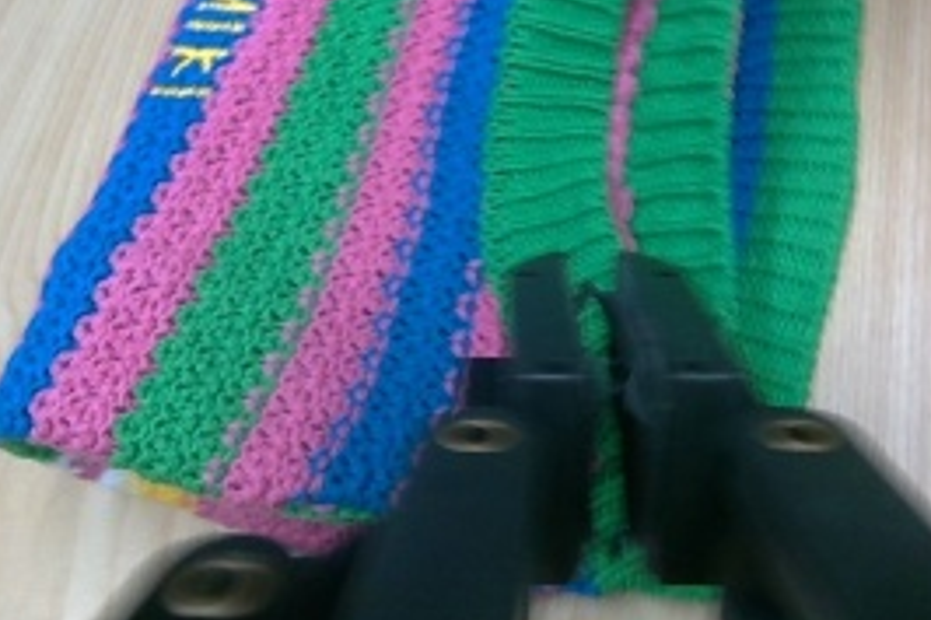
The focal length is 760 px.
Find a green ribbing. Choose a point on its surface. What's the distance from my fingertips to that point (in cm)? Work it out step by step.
Where the fingertips would meet: pixel (603, 343), depth ~ 11.2 cm
Green ribbing: pixel (789, 264), depth ~ 12.2 cm
Ahead = object depth - fingertip depth = 12.2 - 11.2 = 1.0 cm
Right of the fingertips ~ 3.1 cm
Down from the fingertips ~ -1.2 cm
Total distance = sqrt(ahead**2 + right**2 + down**2) = sqrt(1.0**2 + 3.1**2 + (-1.2)**2) = 3.5 cm
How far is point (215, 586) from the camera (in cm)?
6.1
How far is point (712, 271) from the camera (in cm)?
11.6
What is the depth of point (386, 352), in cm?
11.1
